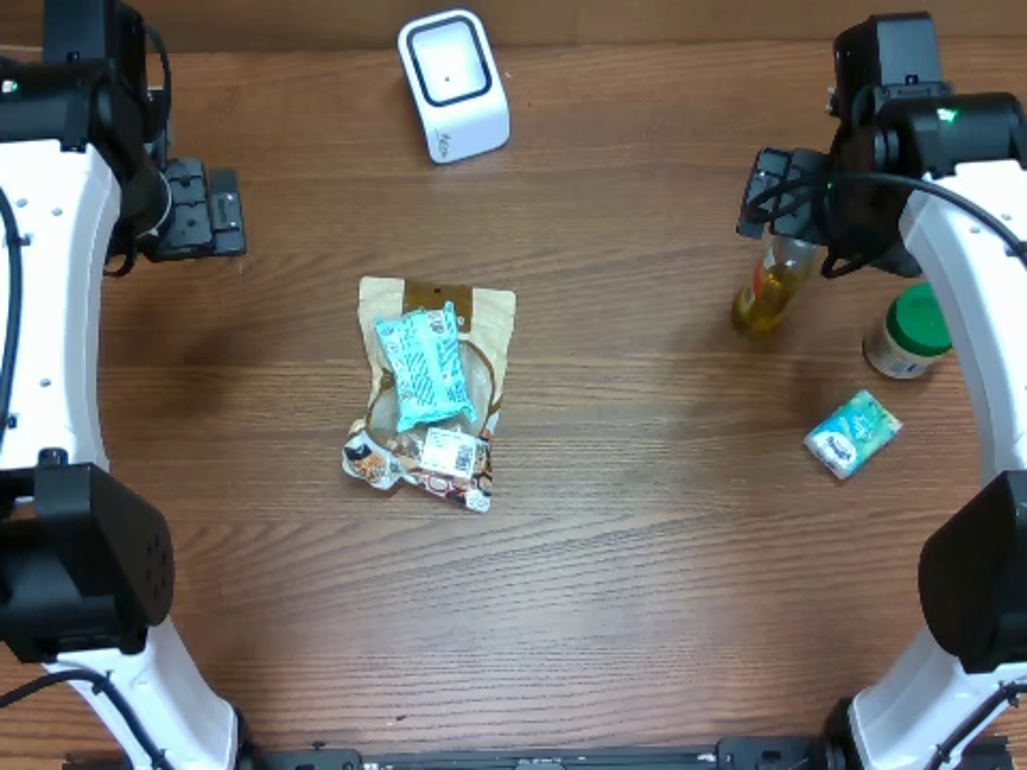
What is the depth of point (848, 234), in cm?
68.9
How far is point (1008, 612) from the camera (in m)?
0.47
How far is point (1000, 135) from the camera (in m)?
0.53
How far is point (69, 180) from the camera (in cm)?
49.8
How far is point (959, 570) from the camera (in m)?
0.49
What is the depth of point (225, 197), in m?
0.72
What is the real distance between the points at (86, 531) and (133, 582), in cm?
4.6
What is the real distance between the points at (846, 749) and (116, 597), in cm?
51.3
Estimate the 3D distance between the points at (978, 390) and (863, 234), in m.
0.21
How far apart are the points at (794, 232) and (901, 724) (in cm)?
34.6
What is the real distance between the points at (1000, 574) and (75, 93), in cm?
51.8
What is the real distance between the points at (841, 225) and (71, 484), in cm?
52.0
